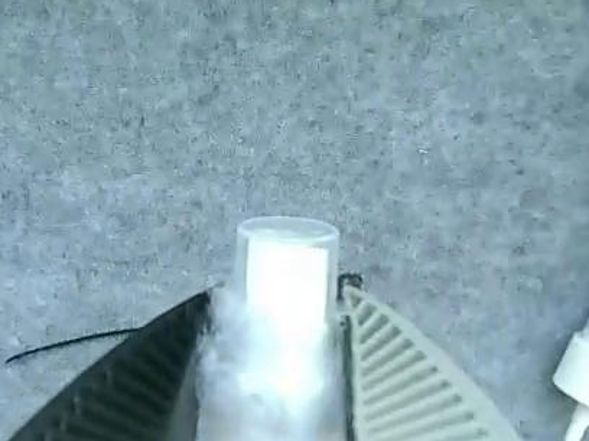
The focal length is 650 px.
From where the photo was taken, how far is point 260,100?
200 mm

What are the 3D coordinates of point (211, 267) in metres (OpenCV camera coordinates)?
(-0.027, 0.015, 0.214)

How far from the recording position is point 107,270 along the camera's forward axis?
0.22m

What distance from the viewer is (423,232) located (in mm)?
207

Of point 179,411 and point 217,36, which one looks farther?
point 217,36

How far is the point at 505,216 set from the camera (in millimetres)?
204

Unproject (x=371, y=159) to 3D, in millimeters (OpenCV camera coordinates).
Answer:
(24, -19, 202)

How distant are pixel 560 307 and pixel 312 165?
0.292 feet

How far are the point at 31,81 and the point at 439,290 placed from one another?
146mm

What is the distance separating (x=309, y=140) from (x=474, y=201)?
53 mm

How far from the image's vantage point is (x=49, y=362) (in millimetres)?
227

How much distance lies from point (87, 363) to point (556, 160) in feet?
0.55

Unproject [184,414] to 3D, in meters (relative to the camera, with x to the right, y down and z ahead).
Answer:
(-0.018, 0.032, 0.107)

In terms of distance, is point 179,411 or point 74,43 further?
point 74,43

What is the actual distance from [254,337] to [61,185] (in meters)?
0.12

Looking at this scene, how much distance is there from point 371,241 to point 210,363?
0.320 ft

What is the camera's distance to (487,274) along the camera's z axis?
20.9 cm

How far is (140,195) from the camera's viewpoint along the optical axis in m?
0.21

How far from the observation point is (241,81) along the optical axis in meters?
0.20

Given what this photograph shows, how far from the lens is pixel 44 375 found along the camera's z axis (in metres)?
0.23
